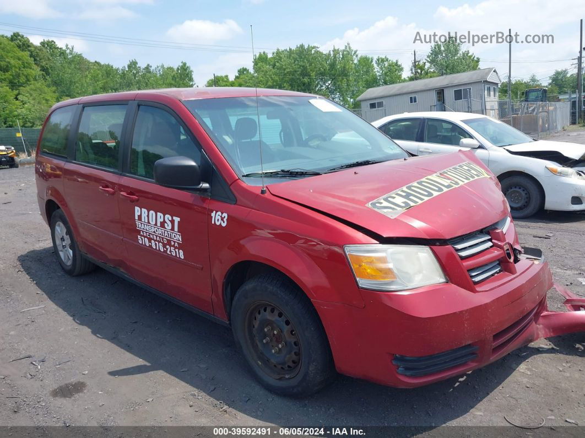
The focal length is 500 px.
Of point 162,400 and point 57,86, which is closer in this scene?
point 162,400

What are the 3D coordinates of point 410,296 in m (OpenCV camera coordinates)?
(0.59, 0.39, 2.49)

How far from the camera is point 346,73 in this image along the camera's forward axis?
195 feet

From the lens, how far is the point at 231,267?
3162 millimetres

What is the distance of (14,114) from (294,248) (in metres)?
45.0

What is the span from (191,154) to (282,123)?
79 cm

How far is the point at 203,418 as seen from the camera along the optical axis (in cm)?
294

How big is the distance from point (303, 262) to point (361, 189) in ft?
1.98

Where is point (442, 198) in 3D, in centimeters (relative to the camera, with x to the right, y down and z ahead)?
(89, -12, 294)

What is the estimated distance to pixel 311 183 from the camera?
3.13 metres

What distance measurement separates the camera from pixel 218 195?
3.24m

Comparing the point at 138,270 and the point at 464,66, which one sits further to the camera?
the point at 464,66

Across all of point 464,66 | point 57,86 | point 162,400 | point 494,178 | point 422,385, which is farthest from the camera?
point 464,66

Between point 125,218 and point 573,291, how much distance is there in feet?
12.8

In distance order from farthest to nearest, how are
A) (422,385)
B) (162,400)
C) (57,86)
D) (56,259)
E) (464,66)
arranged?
1. (464,66)
2. (57,86)
3. (56,259)
4. (162,400)
5. (422,385)

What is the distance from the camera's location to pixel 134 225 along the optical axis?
13.1 feet

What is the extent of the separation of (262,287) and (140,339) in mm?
1587

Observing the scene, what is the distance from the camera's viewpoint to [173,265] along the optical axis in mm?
3678

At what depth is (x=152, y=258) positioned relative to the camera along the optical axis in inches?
153

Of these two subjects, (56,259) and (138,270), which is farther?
(56,259)

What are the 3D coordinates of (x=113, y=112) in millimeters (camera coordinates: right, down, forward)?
(-1573, -936, 4391)

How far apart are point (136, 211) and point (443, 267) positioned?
2417 millimetres

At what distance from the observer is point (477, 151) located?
7.90 m
